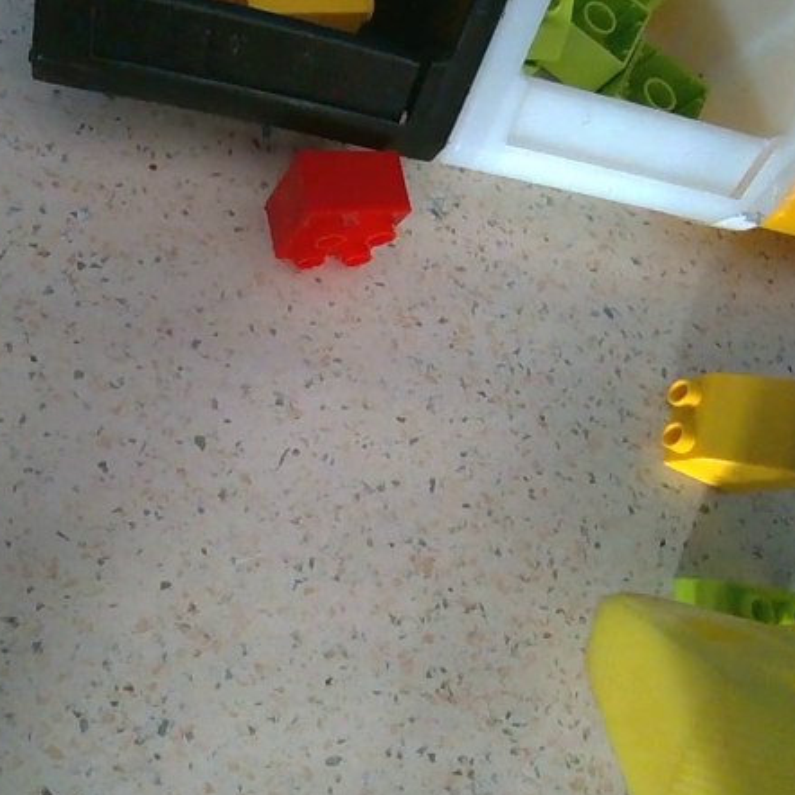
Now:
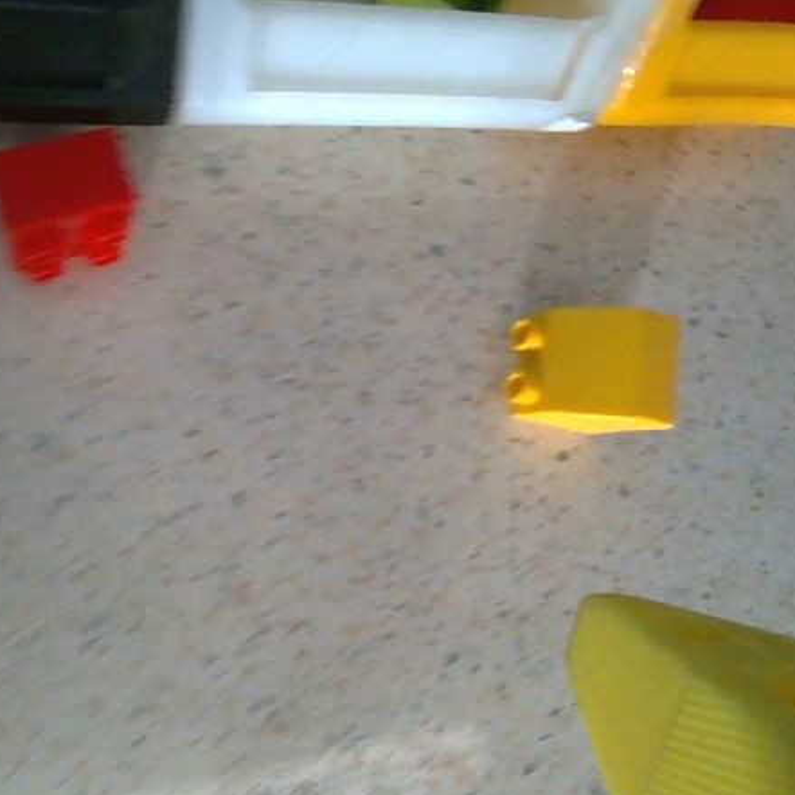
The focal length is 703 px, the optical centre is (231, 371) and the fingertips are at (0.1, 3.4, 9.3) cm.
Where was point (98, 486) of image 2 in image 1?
[321, 447]
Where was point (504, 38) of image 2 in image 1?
[704, 141]
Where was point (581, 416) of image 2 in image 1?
[732, 465]
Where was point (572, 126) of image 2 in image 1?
[741, 225]
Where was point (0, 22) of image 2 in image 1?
[339, 56]
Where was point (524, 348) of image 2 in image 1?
[682, 404]
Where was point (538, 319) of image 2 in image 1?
[696, 380]
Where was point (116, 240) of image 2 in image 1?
[376, 243]
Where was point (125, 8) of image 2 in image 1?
[441, 61]
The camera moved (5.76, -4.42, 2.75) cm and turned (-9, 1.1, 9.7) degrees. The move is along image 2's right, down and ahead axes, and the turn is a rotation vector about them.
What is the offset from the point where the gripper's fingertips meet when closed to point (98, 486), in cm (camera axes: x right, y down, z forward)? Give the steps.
In image 1: (321, 447)
Lens distortion: small
Without the rotation = (321, 447) rotated by (9, -1.1, -9.7) degrees = (309, 322)
Shift in x = 309 - 98 = 211 px
Pixels from centre = 309 - 231 = 78 px
Depth = (focal length * move right - pixels from centre * move ahead) / shift = (703 * 5.76 - 78 * 2.75) / 211 = (4049.28 - 214.5) / 211 = 3834.78 / 211 = 18.2 cm
Right of the camera = (x - centre x) * depth / focal length = (98 - 231) * 18.2 / 703 = -3.4 cm
Down from the camera = (y - centre y) * depth / focal length = (486 - 371) * 18.2 / 703 = 3.0 cm
Offset = (right, down, depth) - fingertips = (-3.4, 3.0, 18.2) - (0.1, 3.4, 9.3) = (-3.5, -0.4, 8.9) cm
Between the fingers? no
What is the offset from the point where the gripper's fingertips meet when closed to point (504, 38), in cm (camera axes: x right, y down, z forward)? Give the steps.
In image 1: (704, 141)
Lens distortion: small
Without the rotation = (704, 141) rotated by (9, -1.1, -9.7) degrees = (662, -68)
Shift in x = 662 - 504 = 158 px
Pixels from centre = 662 - 231 = 431 px
Depth = (focal length * move right - pixels from centre * move ahead) / shift = (703 * 5.76 - 431 * 2.75) / 158 = (4049.28 - 1185.25) / 158 = 2864.03 / 158 = 18.1 cm
Right of the camera = (x - centre x) * depth / focal length = (504 - 231) * 18.1 / 703 = 7.0 cm
Down from the camera = (y - centre y) * depth / focal length = (38 - 371) * 18.1 / 703 = -8.6 cm
Offset = (right, down, depth) - fingertips = (7.0, -8.6, 18.1) - (0.1, 3.4, 9.3) = (6.9, -12.0, 8.8) cm
Between the fingers? no
